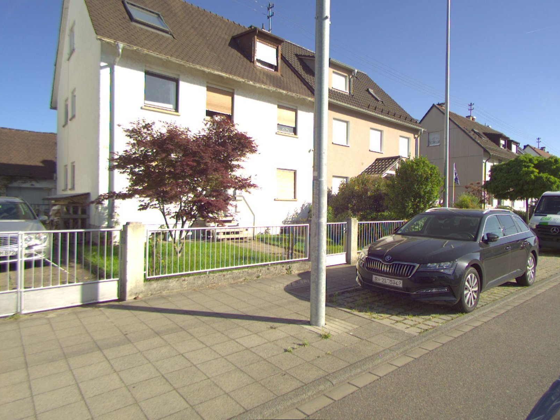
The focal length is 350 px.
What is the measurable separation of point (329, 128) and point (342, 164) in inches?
512

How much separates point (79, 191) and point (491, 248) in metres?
12.2

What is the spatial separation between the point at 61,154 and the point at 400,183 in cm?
1482

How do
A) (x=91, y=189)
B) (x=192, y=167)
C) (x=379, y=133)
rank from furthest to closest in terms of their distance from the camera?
(x=379, y=133)
(x=91, y=189)
(x=192, y=167)

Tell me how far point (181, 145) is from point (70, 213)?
5.13 metres

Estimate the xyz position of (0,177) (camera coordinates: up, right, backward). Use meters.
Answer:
(1.77, -16.10, -20.44)

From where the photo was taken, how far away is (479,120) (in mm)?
37273

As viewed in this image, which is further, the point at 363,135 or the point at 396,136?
the point at 396,136

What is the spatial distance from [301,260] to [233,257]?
166 centimetres

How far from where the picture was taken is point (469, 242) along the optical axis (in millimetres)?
5263

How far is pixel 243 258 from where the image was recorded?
8.13m

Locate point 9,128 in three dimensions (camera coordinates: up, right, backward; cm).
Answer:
(502, -1740, -2279)

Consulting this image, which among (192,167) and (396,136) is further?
(396,136)

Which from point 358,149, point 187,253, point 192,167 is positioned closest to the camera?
point 192,167

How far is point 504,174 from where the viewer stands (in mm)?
21001

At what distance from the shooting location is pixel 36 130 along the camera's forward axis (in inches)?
931

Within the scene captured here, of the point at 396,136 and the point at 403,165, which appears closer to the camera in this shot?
the point at 403,165

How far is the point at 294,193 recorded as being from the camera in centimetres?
1555

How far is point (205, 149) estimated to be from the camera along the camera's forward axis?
24.8 ft

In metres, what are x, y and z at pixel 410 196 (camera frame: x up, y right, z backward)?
(0.41, 4.14, -10.94)

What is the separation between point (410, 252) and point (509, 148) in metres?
35.6

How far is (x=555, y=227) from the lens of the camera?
11553 mm

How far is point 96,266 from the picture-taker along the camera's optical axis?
24.6 feet
